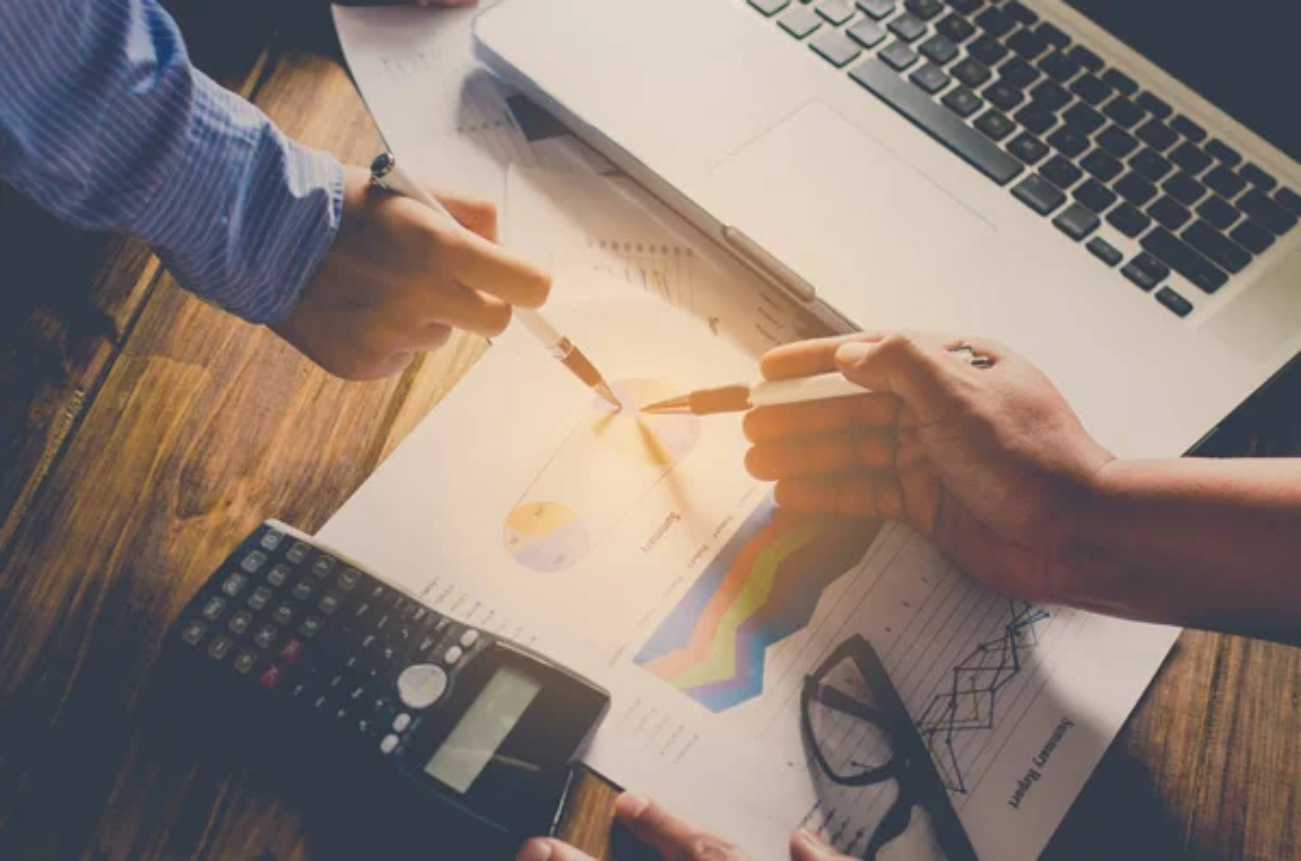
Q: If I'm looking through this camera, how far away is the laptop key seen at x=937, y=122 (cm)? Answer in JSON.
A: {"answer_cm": 58}
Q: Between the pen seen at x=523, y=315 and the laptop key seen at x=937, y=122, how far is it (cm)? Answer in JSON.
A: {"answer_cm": 20}
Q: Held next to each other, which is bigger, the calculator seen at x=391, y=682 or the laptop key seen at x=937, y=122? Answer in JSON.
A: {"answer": "calculator"}
